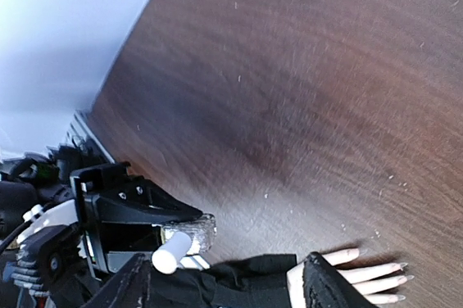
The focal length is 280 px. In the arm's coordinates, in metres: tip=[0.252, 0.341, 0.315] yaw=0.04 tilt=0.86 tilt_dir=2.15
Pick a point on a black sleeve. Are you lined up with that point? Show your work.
Black sleeve: at (234, 287)
Going straight down, the gripper lands at: (341, 215)
Error right in the image: about -0.141 m
Error up in the image: about -0.097 m
Image right, in the arm's axes = (cos(yaw), sin(yaw)) = (cos(0.04), sin(0.04)) = (0.999, 0.040)
Image up, in the arm's axes = (-sin(yaw), cos(yaw)) = (-0.040, 0.999)
Move = error right * image right + error up * image up = -0.141 * (0.999, 0.040) + (-0.097) * (-0.040, 0.999) = (-0.137, -0.103) m
New position = tip + move = (0.252, 0.341) + (-0.137, -0.103) = (0.115, 0.238) m
Distance to move = sqrt((-0.137)^2 + (-0.103)^2) = 0.171 m
Lined up (within 0.02 m)? 0.171 >= 0.02, so no
